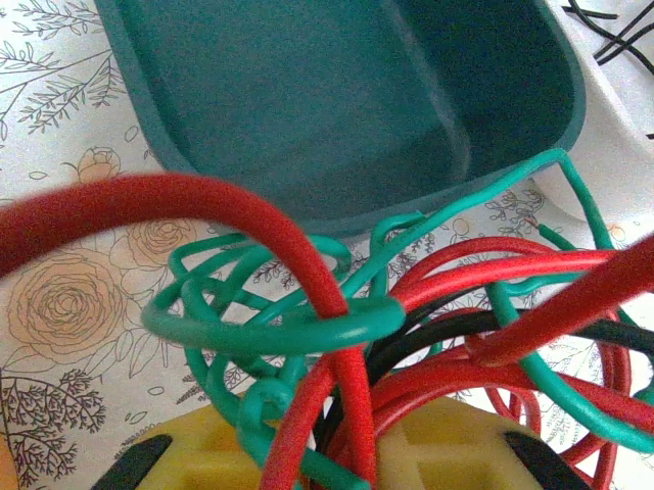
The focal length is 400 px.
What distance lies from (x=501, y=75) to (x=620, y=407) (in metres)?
0.158

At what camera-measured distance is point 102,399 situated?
140 millimetres

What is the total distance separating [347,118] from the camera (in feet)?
0.648

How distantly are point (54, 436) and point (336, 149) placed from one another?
0.517ft

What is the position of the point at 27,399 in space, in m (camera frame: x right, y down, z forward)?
(-0.104, 0.053, 0.135)

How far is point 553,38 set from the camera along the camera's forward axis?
0.514 feet

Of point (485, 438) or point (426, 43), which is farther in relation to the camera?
point (426, 43)

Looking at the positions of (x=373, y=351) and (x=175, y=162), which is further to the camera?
(x=175, y=162)

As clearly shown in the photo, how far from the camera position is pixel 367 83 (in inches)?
8.14

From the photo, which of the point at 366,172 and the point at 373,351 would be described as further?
the point at 366,172

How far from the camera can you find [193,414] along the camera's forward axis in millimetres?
71

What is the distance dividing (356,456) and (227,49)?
192 mm

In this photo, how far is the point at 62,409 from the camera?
136 mm

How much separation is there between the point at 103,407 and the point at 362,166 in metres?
0.144

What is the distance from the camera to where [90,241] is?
0.508ft

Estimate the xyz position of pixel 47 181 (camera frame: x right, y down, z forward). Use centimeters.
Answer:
(-11.3, -2.6, 15.8)

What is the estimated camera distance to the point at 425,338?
0.072 meters

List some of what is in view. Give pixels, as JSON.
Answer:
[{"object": "cables", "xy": [307, 325]}, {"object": "teal tray", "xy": [337, 214]}]
